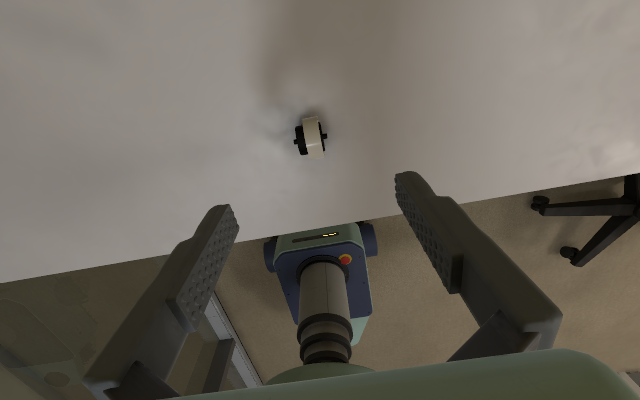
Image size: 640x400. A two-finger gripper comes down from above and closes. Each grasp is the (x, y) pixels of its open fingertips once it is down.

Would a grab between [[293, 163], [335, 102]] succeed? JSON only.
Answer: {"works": true}

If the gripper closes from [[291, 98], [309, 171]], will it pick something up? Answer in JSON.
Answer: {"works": true}

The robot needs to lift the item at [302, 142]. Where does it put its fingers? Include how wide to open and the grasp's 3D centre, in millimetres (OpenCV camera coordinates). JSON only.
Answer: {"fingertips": [[286, 138], [335, 130]], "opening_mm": 43, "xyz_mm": [-8, -56, 234]}

